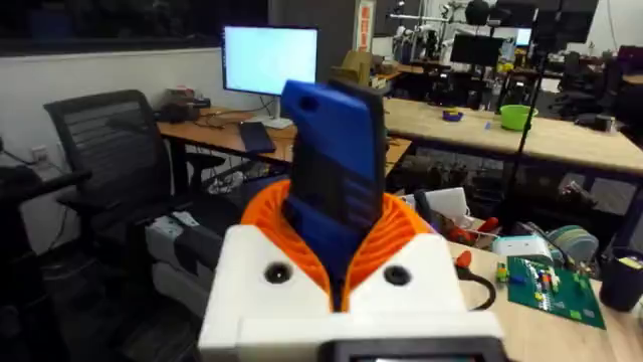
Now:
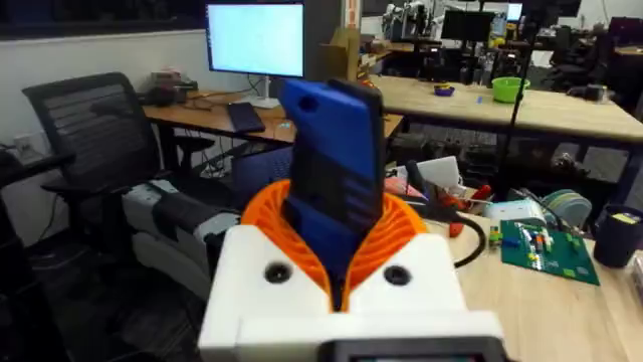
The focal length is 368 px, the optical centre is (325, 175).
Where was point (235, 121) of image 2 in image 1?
[246, 140]
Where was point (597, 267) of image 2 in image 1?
[603, 311]
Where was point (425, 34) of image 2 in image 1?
[434, 57]
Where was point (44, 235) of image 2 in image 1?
[54, 245]
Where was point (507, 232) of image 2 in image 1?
[514, 269]
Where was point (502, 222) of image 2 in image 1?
[509, 258]
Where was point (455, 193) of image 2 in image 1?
[462, 224]
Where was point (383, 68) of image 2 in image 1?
[392, 89]
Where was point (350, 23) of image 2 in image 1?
[361, 45]
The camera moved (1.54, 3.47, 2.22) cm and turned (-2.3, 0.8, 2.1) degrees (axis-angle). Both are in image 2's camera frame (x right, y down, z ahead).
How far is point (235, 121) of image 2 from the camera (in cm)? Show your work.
Match in image 1: (246, 140)
Lens distortion: small
Without the rotation = (246, 140) rotated by (2.3, -0.8, -2.1) degrees = (239, 128)
Parallax in y = 128 - 121 = 7 px, too small to triangulate
Depth by eye ~ 171.9 cm
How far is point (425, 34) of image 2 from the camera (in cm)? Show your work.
Match in image 1: (434, 57)
Lens distortion: small
Without the rotation = (434, 57) rotated by (2.3, -0.8, -2.1) degrees = (425, 37)
Parallax in y = 37 - 34 = 3 px, too small to triangulate
Depth by eye ~ 406.0 cm
